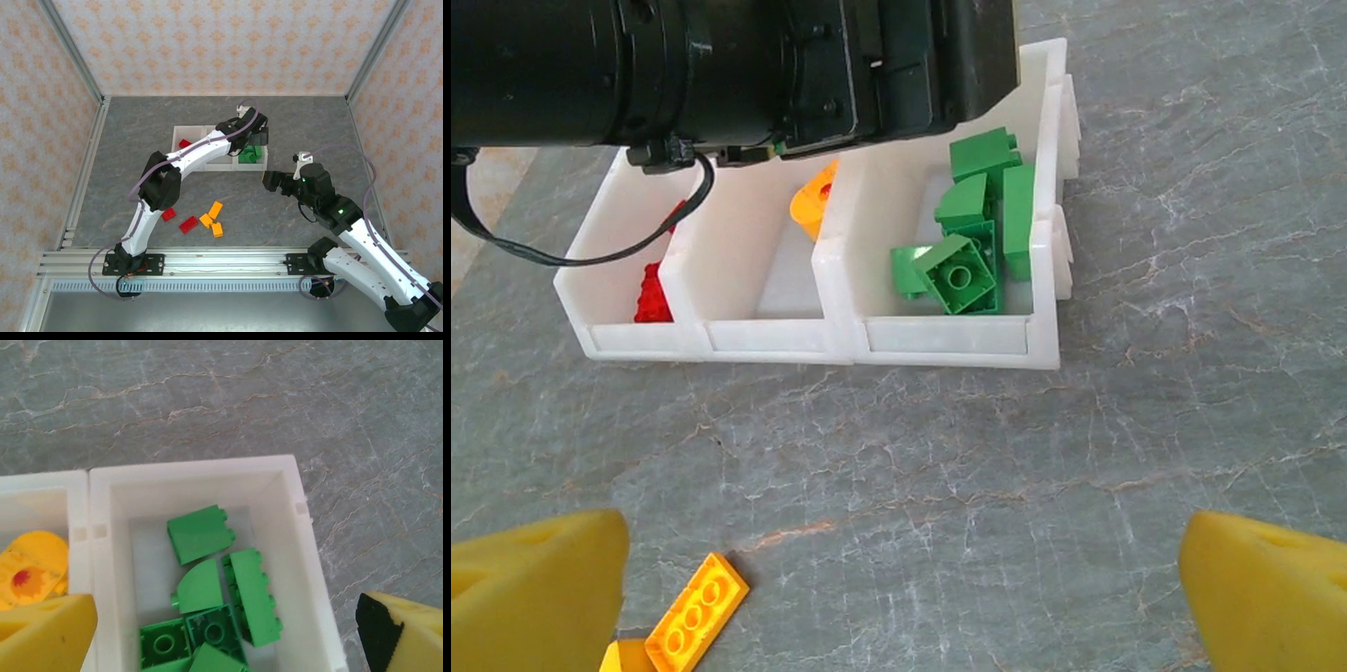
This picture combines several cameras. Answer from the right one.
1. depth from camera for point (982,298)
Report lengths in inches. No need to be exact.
12 in
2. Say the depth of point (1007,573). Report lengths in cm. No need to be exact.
27 cm
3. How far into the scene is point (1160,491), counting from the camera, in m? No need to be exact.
0.26 m
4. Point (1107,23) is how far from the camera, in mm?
410 mm
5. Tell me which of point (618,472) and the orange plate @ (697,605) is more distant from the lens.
point (618,472)
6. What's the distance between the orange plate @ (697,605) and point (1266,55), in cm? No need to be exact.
48 cm
